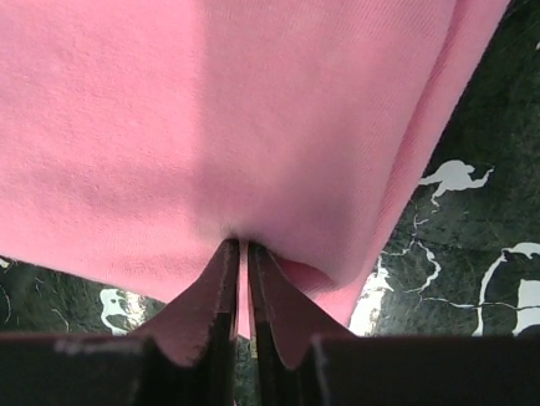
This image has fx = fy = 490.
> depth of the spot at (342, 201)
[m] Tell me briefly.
The camera is separated from the spot at (342, 201) by 0.122 metres.
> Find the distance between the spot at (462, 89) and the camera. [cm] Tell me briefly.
The camera sees the spot at (462, 89) at a depth of 11.2 centimetres.
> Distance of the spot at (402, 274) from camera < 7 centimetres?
No
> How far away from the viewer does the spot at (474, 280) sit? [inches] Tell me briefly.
The spot at (474, 280) sits 5.7 inches from the camera.
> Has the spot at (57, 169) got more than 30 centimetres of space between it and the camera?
No
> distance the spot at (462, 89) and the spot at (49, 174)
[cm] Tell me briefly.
The Euclidean distance from the spot at (462, 89) to the spot at (49, 174) measures 11.1 centimetres.
